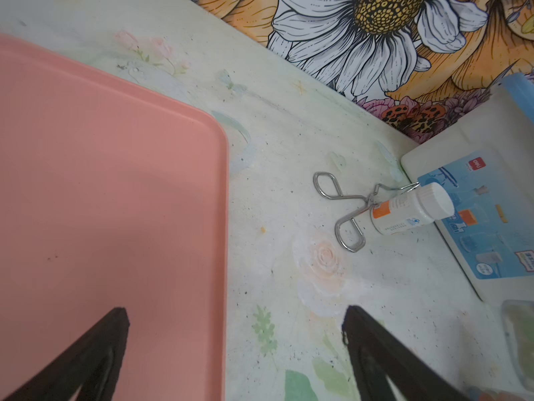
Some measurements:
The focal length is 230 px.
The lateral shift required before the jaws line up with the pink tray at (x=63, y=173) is 13.4 cm left.
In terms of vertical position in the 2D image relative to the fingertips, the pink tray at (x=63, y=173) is further up.
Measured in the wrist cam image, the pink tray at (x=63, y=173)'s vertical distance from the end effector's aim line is 2.3 cm up.
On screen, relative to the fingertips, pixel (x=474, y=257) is higher.
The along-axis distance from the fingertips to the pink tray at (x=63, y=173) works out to 9.8 cm.
